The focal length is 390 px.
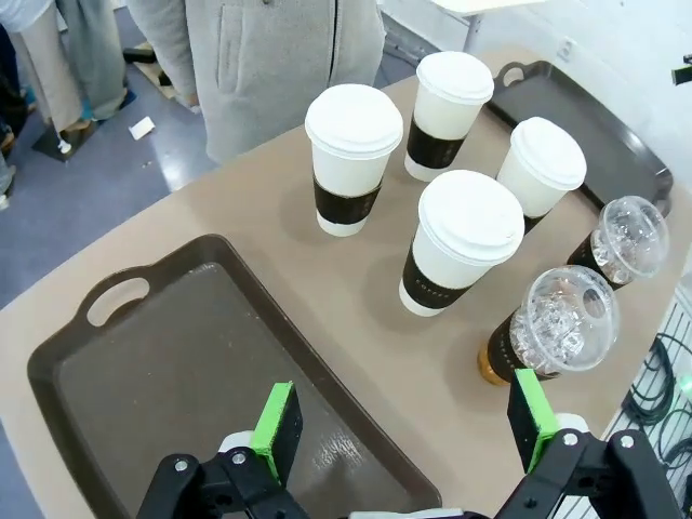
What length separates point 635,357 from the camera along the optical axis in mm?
430

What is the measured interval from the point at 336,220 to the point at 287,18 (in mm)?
322

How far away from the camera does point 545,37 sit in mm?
1371

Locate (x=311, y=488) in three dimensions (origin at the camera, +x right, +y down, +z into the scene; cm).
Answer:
(-3.3, 21.5, 33.5)

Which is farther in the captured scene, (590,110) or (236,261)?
(590,110)

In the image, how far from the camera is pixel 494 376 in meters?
0.38

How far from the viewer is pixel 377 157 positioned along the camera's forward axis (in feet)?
1.10

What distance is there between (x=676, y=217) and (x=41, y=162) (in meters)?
2.48

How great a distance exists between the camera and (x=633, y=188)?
576 millimetres

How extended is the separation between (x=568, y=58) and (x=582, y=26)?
0.588 ft

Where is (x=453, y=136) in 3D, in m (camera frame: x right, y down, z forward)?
(0.129, -0.154, 0.442)

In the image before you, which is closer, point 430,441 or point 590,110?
point 430,441

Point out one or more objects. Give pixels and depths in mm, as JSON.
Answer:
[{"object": "iced coffee", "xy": [554, 321], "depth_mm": 278}]

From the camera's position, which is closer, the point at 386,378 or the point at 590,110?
the point at 386,378

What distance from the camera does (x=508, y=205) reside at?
0.30 meters

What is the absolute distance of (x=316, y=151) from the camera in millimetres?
358

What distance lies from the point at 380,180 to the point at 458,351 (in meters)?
0.21

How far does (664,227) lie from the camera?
321 mm
